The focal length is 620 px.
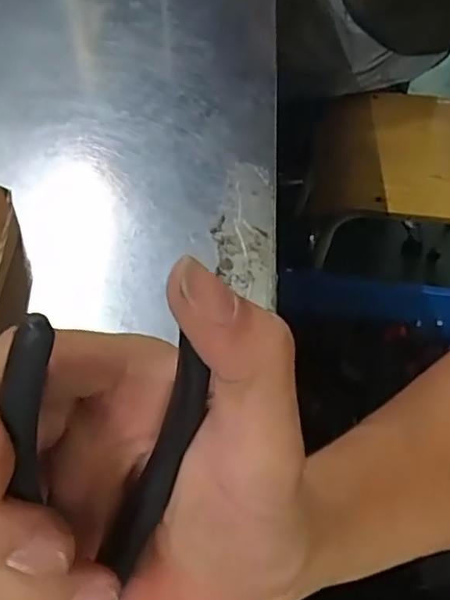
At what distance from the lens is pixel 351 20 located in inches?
40.94

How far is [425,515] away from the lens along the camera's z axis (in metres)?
0.260

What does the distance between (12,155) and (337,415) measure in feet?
2.207

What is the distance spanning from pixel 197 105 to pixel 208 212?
0.136 m

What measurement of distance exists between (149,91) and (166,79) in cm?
2.6

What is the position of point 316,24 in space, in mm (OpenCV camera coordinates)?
(158, -476, 1046)

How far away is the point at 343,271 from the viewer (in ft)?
5.183

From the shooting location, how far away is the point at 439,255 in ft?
4.974

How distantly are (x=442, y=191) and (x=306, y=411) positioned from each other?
1.350 ft

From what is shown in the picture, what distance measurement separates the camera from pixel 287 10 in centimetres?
102.3

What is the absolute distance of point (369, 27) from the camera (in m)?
1.034

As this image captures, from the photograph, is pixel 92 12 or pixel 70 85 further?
pixel 92 12

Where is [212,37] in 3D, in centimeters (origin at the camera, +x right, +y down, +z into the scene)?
(-1.2, -25.5, 58.5)

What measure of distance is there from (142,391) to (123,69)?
17.70 inches

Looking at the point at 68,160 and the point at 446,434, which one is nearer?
the point at 446,434

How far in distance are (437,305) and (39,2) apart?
2.512 ft

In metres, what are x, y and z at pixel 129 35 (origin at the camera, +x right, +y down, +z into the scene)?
(-0.094, -0.261, 0.588)

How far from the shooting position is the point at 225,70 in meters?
0.543

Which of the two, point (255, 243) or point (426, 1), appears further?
point (426, 1)

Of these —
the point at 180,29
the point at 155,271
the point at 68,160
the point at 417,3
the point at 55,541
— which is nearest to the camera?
the point at 55,541

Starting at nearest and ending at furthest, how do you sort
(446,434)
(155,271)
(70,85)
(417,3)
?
(446,434), (155,271), (70,85), (417,3)

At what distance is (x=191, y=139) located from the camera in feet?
1.564

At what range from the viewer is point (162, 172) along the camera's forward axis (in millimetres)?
452
